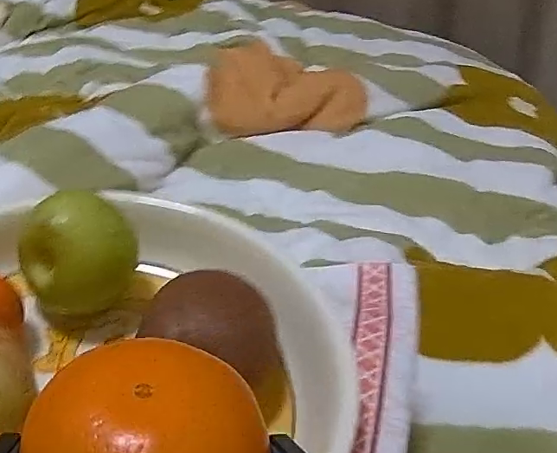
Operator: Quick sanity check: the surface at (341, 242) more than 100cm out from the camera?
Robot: No
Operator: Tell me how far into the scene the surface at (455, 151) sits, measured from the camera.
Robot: 79.8cm
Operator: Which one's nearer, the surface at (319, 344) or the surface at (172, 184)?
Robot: The surface at (319, 344)
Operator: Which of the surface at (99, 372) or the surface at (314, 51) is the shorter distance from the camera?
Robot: The surface at (99, 372)
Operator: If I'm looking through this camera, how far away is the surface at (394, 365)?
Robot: 27.8cm
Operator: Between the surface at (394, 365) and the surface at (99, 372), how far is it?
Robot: 18.4cm
